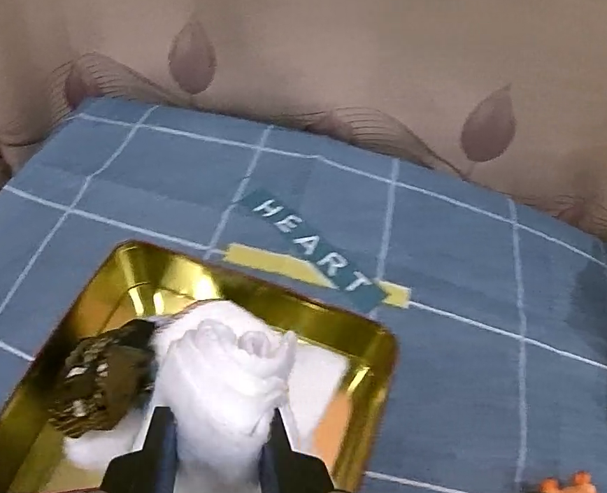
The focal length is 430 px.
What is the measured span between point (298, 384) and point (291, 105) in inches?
11.77

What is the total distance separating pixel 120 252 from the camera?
240 mm

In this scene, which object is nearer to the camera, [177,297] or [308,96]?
[177,297]

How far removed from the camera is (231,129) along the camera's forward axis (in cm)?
40.4

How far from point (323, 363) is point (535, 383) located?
7.85 inches

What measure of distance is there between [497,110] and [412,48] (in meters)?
0.10

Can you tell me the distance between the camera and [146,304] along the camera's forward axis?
0.870ft

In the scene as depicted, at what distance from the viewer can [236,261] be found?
0.31 m

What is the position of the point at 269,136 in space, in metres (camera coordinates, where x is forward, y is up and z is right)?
(0.402, 0.105, -0.029)

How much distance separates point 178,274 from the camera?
256 millimetres

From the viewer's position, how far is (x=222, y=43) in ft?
1.18

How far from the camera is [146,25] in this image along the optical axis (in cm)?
35.5

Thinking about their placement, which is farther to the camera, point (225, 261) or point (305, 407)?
point (225, 261)

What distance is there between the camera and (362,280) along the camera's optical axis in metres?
0.31

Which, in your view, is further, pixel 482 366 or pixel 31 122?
pixel 31 122

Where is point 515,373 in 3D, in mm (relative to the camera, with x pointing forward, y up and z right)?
(281, -85, 160)

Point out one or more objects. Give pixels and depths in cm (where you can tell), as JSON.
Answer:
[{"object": "gold tin tray", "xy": [370, 375]}, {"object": "dark scrunchy wad", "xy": [104, 382], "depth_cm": 17.8}]

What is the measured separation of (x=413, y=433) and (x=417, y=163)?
26.6 centimetres
